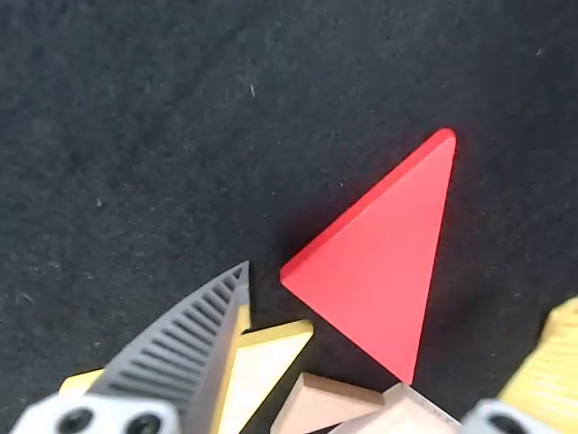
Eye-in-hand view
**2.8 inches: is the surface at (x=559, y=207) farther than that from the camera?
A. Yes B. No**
A

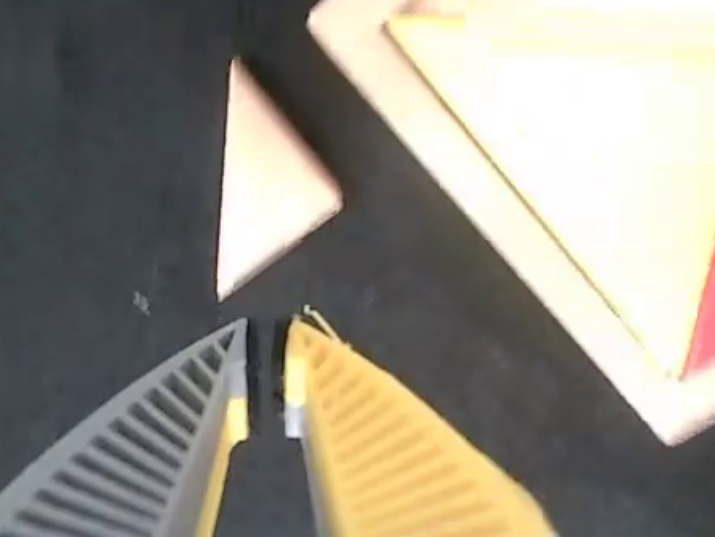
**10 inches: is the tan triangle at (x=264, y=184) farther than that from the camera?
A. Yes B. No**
B

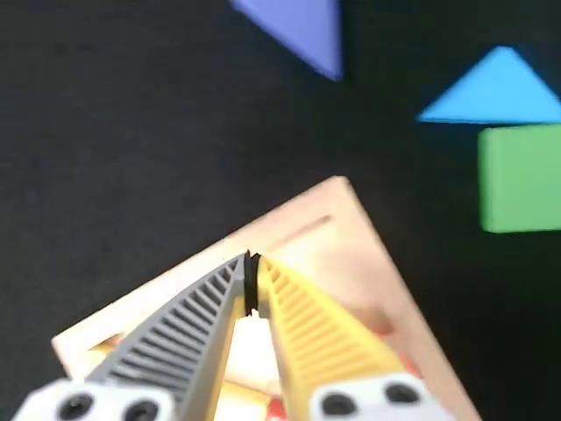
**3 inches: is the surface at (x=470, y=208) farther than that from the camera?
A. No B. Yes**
B

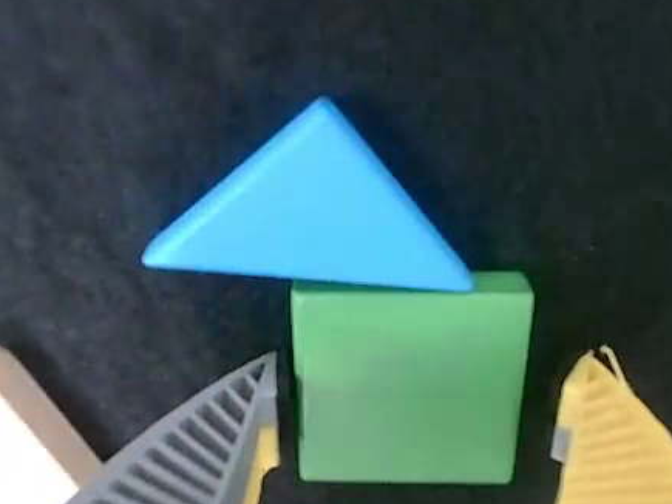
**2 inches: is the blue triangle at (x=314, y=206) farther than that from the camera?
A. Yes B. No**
A

